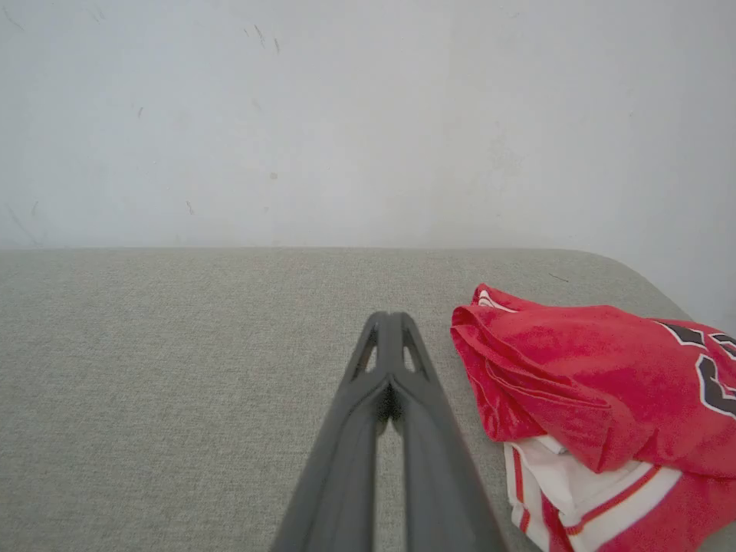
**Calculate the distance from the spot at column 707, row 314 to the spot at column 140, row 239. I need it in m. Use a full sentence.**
Taking depth into account, the spot at column 707, row 314 and the spot at column 140, row 239 are 0.950 meters apart.

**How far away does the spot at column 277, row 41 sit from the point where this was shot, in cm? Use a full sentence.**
The camera sees the spot at column 277, row 41 at a depth of 43.5 centimeters.

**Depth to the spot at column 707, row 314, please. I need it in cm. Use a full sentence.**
The spot at column 707, row 314 lies at roughly 62.8 centimeters from the camera.

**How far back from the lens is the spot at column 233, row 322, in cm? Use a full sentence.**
The distance from the camera to the spot at column 233, row 322 is 28.0 centimeters.

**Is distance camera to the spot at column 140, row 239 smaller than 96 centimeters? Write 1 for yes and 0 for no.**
1

